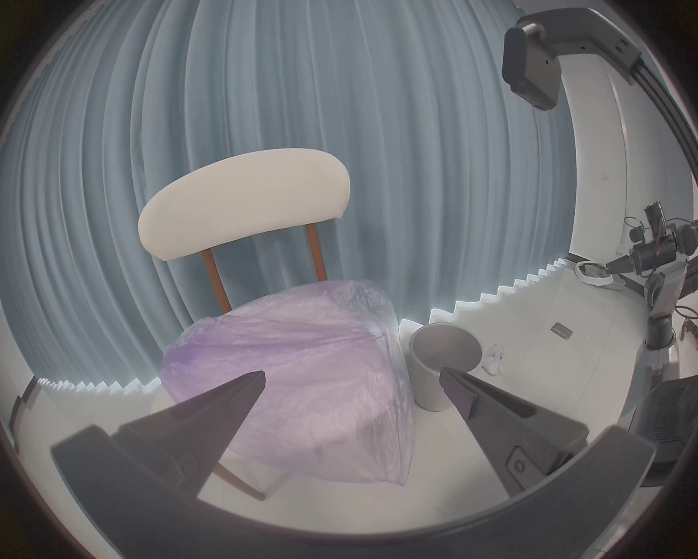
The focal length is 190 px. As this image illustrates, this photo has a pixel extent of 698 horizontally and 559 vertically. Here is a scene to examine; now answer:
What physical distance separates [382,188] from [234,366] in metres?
0.63

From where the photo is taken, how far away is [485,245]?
878 millimetres

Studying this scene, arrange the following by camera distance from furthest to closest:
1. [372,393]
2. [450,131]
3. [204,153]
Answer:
[450,131]
[204,153]
[372,393]

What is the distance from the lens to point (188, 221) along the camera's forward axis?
0.34 meters

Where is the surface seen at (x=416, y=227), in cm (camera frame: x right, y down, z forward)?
(28.1, -22.2, 75.2)

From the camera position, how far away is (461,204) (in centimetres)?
73.2

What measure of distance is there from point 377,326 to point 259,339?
0.673ft

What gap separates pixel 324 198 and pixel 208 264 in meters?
0.36

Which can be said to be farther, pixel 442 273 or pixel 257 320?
pixel 442 273

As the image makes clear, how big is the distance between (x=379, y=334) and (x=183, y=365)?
31.2cm

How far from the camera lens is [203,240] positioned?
0.38 m

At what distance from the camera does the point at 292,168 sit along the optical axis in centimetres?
36.1

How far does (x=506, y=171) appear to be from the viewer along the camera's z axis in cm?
73.6

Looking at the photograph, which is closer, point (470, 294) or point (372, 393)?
point (372, 393)

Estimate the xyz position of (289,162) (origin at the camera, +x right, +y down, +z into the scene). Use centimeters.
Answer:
(-12.9, -25.7, 35.8)

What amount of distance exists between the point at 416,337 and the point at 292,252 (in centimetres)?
52.1

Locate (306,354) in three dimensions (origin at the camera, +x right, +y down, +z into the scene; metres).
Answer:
(-0.064, 0.111, 0.268)

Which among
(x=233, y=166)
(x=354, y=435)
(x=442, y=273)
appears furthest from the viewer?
(x=442, y=273)

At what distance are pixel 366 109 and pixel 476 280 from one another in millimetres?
1016

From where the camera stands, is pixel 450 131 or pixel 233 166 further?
pixel 450 131

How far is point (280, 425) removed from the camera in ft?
0.58

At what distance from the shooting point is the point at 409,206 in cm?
72.7

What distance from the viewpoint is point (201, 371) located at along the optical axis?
206 mm
